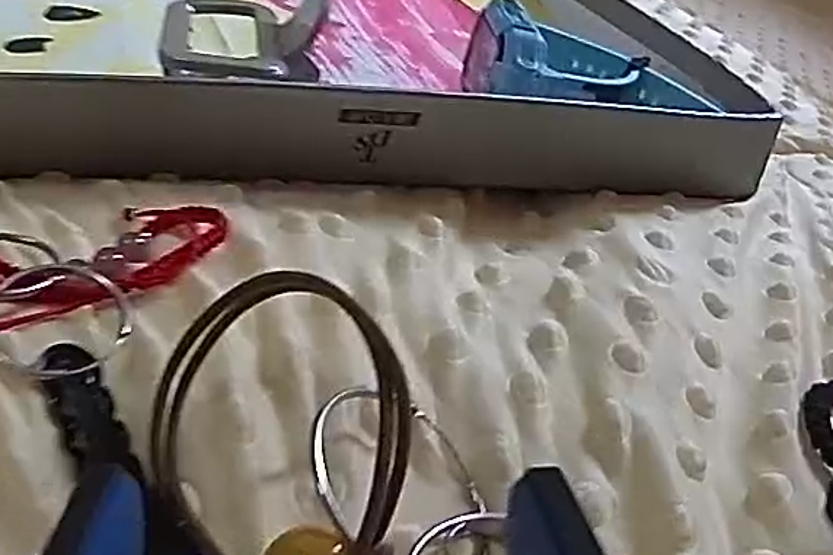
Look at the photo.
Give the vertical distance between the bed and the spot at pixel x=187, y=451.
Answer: It's 0.0 inches up.
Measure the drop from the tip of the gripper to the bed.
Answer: The drop is 1.2 inches.
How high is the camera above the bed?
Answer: It's 5.1 inches up.
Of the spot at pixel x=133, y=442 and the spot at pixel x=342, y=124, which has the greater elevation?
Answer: It's the spot at pixel x=342, y=124.
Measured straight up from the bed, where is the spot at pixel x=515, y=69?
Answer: It's 1.6 inches up.
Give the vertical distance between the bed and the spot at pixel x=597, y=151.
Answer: Its height is 1.1 inches.
